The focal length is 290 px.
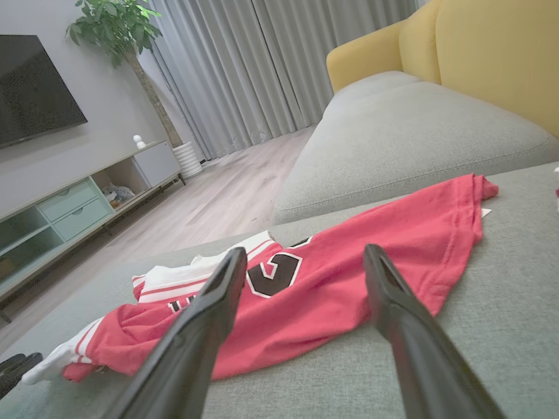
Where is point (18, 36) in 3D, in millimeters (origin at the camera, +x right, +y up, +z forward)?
(-1896, 1259, 2209)

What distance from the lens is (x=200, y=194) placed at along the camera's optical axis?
99.48 inches

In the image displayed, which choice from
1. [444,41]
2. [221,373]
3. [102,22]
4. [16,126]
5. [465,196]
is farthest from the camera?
[102,22]

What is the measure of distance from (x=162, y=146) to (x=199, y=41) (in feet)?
4.833

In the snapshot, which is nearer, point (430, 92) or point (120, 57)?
point (430, 92)

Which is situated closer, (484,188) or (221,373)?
(221,373)

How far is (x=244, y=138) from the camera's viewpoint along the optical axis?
12.888ft

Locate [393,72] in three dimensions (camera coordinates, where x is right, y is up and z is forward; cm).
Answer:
(82.5, 99.2, 209.0)

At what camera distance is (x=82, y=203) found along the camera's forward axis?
2.099m

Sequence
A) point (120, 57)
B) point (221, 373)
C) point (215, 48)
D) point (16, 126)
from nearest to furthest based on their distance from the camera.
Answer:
point (221, 373) < point (16, 126) < point (120, 57) < point (215, 48)

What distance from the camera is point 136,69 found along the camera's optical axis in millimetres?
3096

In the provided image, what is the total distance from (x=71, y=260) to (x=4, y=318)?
0.681m

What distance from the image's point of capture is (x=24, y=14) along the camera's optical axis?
237.3 centimetres

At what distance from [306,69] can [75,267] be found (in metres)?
2.976

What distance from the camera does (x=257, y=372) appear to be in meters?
0.193

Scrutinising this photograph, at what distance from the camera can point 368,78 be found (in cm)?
216.6

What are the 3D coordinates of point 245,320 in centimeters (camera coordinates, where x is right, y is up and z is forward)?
(-2.5, -8.3, 20.9)

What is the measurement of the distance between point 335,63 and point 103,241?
2.413m

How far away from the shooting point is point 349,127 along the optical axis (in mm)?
875

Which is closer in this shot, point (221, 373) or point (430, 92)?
point (221, 373)

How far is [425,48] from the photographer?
139.2cm

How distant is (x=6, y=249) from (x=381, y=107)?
2113 millimetres

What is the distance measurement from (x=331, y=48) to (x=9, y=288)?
343.9 cm
